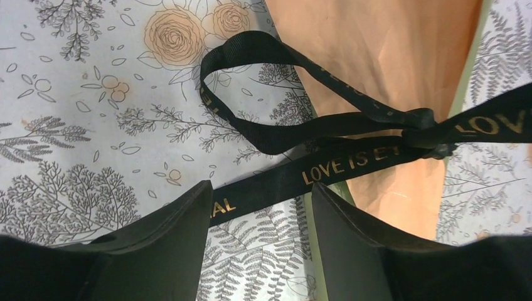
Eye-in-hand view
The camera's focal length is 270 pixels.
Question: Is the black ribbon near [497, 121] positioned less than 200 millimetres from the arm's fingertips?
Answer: Yes.

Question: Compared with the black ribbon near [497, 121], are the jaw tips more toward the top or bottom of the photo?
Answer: Bottom.

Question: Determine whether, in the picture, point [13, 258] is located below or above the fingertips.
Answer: Below.

